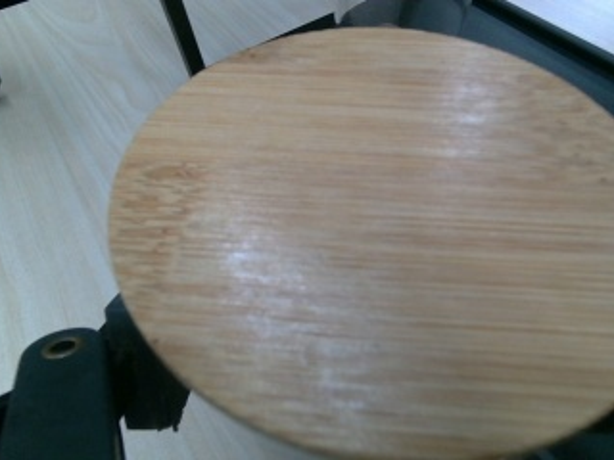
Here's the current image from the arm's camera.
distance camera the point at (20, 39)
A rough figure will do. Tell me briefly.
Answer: The camera is 33 cm from the point at (20, 39).
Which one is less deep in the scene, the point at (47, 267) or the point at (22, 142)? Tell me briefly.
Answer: the point at (47, 267)
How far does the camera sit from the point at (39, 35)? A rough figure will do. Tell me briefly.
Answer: The depth is 33 cm.
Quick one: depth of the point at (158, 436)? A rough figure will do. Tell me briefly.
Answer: 16 cm or so.
